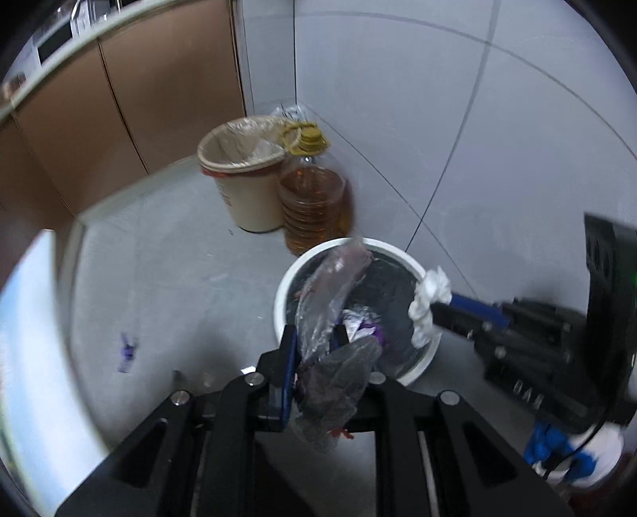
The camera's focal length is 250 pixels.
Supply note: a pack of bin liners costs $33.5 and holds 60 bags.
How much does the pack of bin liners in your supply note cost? The pack of bin liners costs $33.5.
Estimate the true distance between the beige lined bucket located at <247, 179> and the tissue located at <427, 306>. about 49.2 cm
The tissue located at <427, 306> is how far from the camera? about 15.0 cm
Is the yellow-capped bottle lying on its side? No, it is standing upright.
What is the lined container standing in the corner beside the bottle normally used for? Holding trash
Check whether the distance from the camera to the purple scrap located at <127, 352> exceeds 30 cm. yes
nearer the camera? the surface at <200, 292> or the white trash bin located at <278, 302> the white trash bin located at <278, 302>
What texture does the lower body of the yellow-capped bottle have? It has horizontal ridges running around it.
